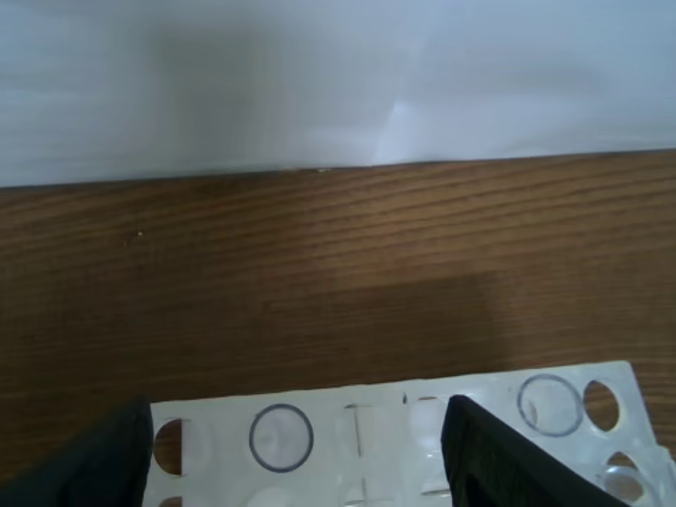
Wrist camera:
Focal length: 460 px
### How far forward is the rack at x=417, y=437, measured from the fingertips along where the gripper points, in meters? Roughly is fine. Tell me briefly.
Along the tool axis, the rack at x=417, y=437 sits beyond the tool tip by 0.05 meters.

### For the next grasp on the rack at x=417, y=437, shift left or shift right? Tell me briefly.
For alignment with the rack at x=417, y=437, the direction of travel is right.

